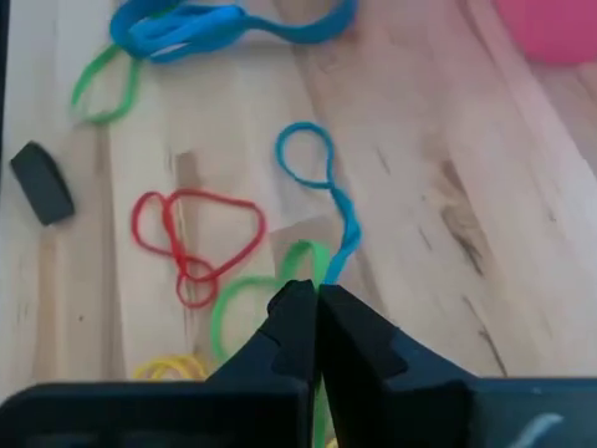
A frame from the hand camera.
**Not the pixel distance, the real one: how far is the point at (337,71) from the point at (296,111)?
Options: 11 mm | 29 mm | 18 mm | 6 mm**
29 mm

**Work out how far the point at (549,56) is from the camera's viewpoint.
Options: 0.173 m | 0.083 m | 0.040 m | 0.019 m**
0.173 m

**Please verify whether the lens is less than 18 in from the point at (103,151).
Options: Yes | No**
Yes

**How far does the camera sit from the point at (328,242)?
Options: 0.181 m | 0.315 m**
0.181 m

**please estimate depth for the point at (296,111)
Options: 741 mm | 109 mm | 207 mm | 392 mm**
207 mm

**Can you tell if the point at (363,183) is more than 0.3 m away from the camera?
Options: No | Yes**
No

